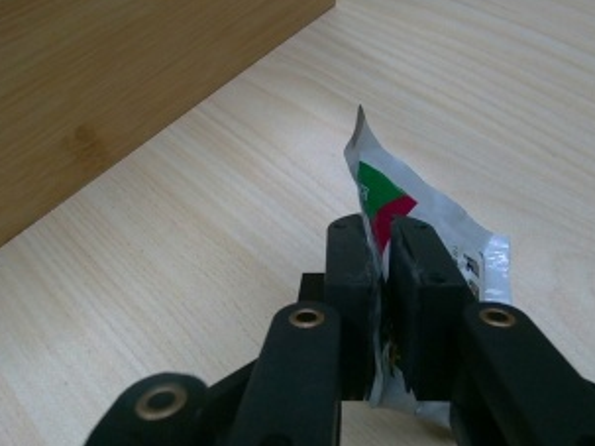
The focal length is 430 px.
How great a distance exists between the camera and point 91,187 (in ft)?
0.59

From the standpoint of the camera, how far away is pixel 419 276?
0.243ft

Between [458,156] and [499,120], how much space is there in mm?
28

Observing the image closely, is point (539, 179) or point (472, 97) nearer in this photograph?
point (539, 179)

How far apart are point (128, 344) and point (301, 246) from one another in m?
0.07

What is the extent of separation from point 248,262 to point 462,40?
15.4cm

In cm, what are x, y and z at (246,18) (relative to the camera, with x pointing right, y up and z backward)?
(-2.2, 9.1, -19.2)

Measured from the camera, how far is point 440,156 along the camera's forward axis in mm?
170

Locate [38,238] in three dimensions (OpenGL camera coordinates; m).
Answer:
(-0.097, -0.006, -0.170)

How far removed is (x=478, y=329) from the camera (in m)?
0.06

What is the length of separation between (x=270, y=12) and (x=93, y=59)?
0.08 m

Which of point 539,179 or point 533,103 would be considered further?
point 533,103

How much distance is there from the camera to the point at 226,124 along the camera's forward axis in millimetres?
191

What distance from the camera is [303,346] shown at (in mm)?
62

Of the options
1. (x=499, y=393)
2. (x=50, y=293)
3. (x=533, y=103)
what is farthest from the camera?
(x=533, y=103)

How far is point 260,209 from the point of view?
6.53 inches

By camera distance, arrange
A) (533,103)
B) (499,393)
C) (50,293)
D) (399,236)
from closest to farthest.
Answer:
(499,393), (399,236), (50,293), (533,103)

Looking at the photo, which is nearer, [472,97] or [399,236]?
[399,236]

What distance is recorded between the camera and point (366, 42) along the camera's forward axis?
0.21 meters

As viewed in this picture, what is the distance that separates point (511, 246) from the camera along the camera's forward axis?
145 mm

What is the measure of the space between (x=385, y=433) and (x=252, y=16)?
0.576ft

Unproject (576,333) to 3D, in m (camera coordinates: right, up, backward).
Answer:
(0.089, -0.035, -0.127)
